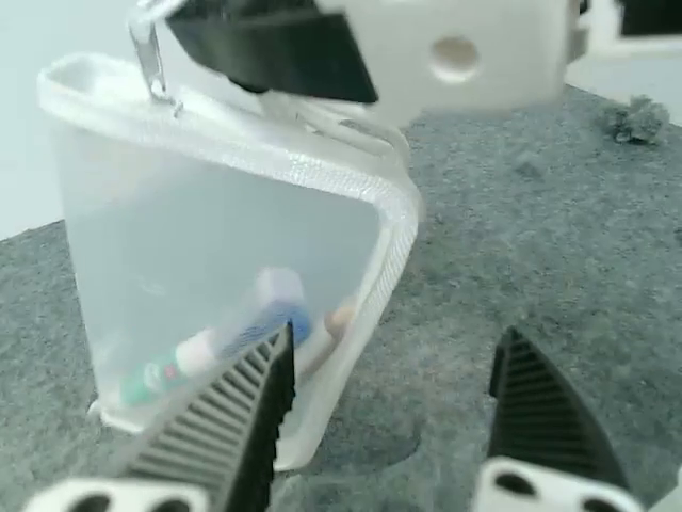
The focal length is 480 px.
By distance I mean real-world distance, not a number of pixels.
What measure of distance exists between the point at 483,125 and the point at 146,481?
46.8 cm

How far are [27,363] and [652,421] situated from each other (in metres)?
0.39

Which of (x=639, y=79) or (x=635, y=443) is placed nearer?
(x=635, y=443)

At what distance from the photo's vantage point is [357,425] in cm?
28.5

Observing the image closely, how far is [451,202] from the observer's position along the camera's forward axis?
0.41 m

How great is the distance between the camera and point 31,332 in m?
0.34

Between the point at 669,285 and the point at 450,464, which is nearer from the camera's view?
the point at 450,464

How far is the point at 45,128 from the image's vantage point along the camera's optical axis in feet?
1.45

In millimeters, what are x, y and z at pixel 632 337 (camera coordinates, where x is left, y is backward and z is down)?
(-192, -316, 50)

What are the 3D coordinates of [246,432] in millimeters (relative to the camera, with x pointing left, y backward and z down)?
(17, -88, 32)

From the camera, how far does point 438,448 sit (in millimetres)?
275

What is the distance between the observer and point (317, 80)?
0.10 metres

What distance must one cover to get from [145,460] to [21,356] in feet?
1.01

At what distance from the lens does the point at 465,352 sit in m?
0.32

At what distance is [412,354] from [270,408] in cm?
22.5

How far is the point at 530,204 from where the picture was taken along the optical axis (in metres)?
0.40

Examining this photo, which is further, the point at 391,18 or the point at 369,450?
the point at 369,450
